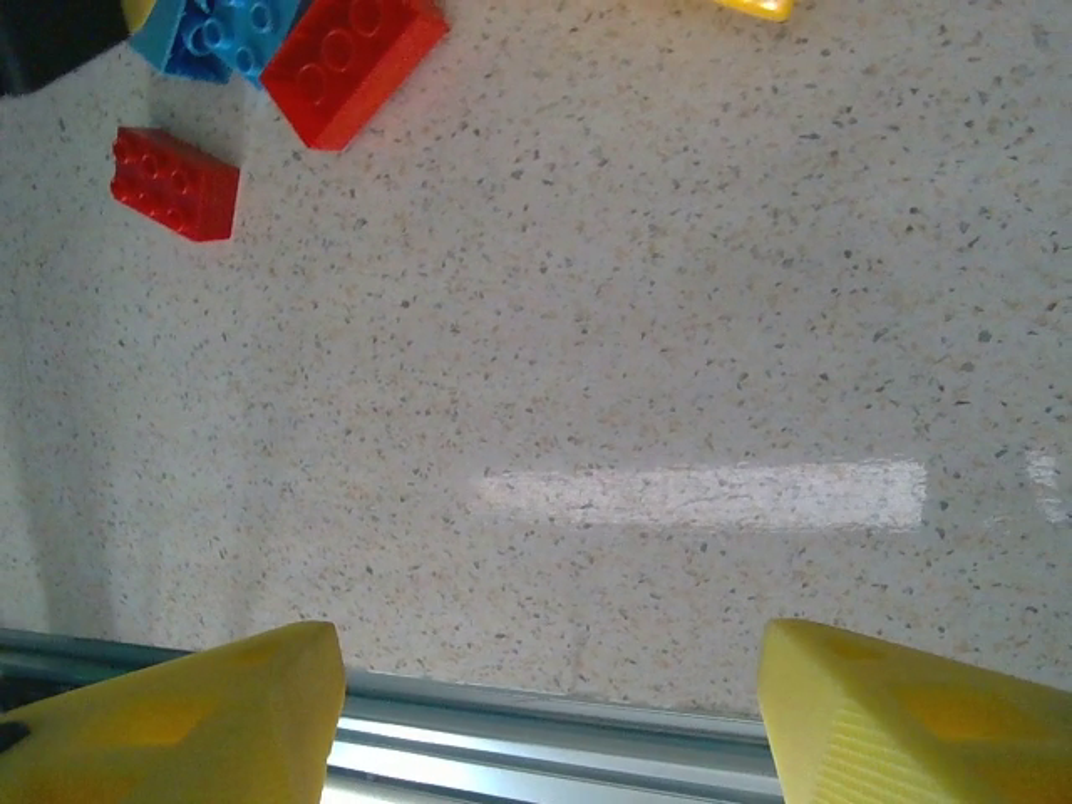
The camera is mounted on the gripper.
Q: Vertically in the image, from the blue brick near <170, 41> to the small red lego near <164, 180>: up or down?
A: down
Q: The larger red lego near <352, 51> is the destination. Which way should the blue brick near <170, 41> be pushed: left or right?
A: right
Q: In this photo, which way must the larger red lego near <352, 51> travel vertically to reach the small red lego near <164, 180>: up or down?
A: down
Q: Would the robot find the small red lego near <164, 180> too wide for its fingers, which open to 0.02 m? Write 1 for yes and 0 for no.
A: 1
Q: In the photo, is the larger red lego near <352, 51> further right or further left than the small red lego near <164, 180>?
A: right
